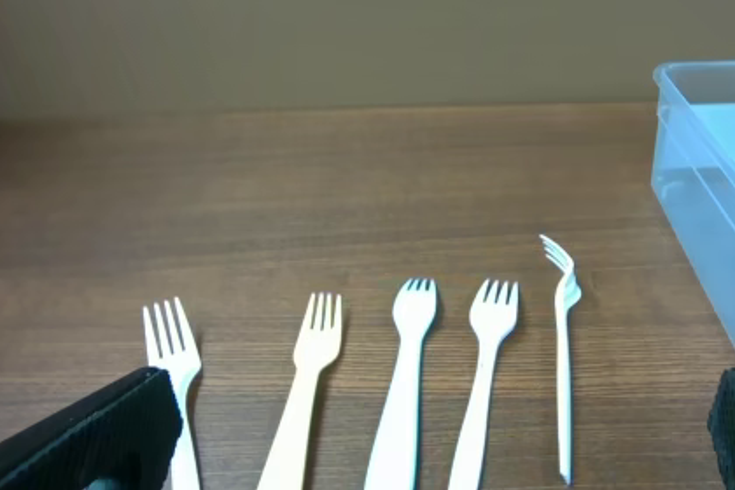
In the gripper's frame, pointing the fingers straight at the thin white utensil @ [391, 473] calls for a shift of 26 mm to the left and 157 mm down.
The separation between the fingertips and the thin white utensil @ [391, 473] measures 191 mm.
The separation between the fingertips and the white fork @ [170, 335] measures 305 mm.
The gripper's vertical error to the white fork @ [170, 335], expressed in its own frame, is 156 mm down.
